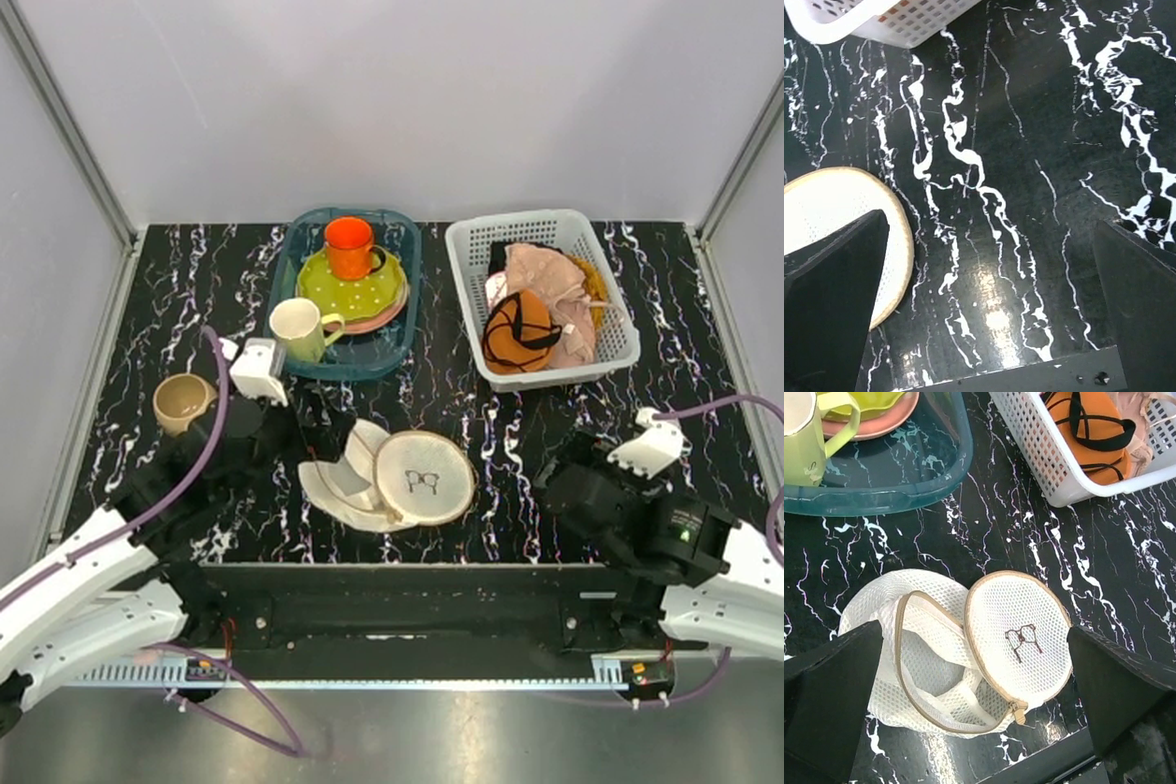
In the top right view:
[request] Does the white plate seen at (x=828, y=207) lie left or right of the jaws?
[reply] left
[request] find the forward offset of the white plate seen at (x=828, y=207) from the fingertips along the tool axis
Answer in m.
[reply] 0.121 meters
